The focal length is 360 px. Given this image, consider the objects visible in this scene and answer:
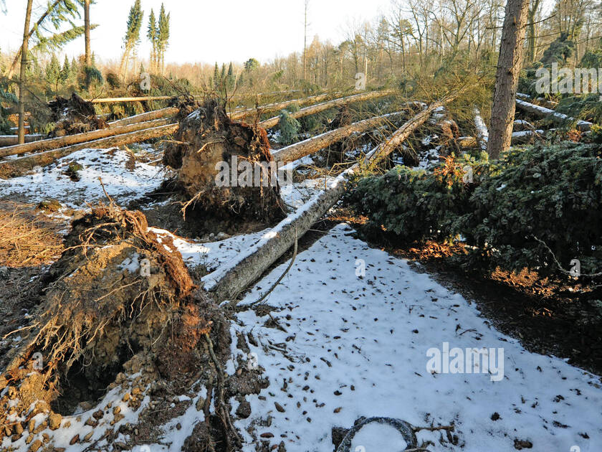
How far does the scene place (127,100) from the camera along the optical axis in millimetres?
14102

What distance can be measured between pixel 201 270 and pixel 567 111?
9627 mm

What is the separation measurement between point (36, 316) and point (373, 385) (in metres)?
3.27

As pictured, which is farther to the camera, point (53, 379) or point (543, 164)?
point (543, 164)

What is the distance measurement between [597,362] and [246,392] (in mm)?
3410

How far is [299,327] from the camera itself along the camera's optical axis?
14.6 feet

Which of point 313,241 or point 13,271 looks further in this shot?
point 313,241

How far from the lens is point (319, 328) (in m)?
4.48

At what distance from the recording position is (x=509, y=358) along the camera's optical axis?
4.10 meters

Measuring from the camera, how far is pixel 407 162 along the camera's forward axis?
10813 mm

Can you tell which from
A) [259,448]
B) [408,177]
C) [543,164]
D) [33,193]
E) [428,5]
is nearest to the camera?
[259,448]

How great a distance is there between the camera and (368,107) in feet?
44.6

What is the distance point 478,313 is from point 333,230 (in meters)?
3.05

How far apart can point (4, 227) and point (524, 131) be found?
12770mm

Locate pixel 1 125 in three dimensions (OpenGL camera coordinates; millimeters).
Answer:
(-12138, 4039, -12787)

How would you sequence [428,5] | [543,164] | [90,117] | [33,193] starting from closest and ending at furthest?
[543,164] → [33,193] → [90,117] → [428,5]

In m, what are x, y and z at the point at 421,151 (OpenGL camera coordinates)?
(3.65, 2.35, -11.68)

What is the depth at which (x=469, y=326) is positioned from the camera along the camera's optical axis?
460 cm

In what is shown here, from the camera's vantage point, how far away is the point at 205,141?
20.9 feet

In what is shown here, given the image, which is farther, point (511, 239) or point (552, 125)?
point (552, 125)

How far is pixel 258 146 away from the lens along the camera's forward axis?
670 centimetres

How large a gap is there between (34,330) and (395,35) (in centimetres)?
3419

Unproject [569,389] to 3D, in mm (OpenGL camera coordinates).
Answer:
(2365, -1458, -3666)
